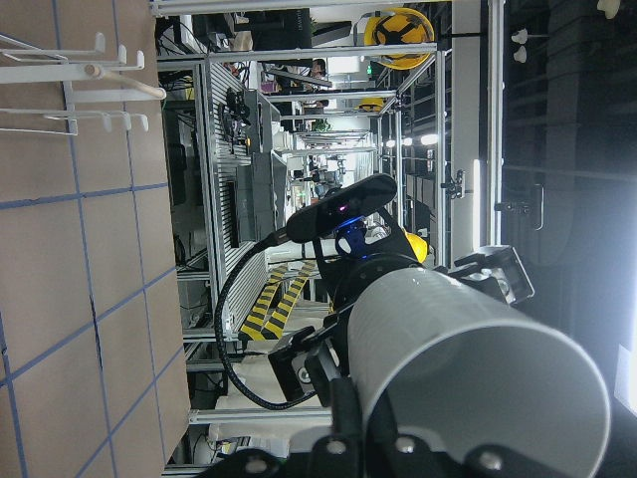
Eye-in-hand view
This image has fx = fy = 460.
### Does point (x=333, y=422) fall at a range of less than 20 cm from the camera? True or false?
true

### Point (x=178, y=360) to point (x=323, y=329), how far (cm)? Roughly is fine. Answer in a sentence.
The vector from point (x=178, y=360) to point (x=323, y=329) has a length of 117 cm.

### How much extra depth does point (x=41, y=145) have over point (x=525, y=409) (cm)? Roughly is fine. Answer in a sentence.
Along the depth axis, point (x=41, y=145) lies beyond point (x=525, y=409) by 56 cm.

### distance camera point (x=323, y=329)
Answer in cm. Roughly is fine. Answer in a sentence.
The distance from the camera to point (x=323, y=329) is 28 cm.

### Please give distance of point (x=33, y=45) from point (x=272, y=152). Answer in cm. Roughly is fine. Answer in a sentence.
The vector from point (x=33, y=45) to point (x=272, y=152) has a length of 138 cm.

### Pick the farther one: point (x=272, y=152) or point (x=178, y=360). Answer in a sentence.
Of point (x=272, y=152) and point (x=178, y=360), the more remote from the camera is point (x=272, y=152).

### Distance from point (x=333, y=422) to point (x=41, y=145) (cm)? Roughly is fine. Answer in a sentence.
The vector from point (x=41, y=145) to point (x=333, y=422) has a length of 78 cm.

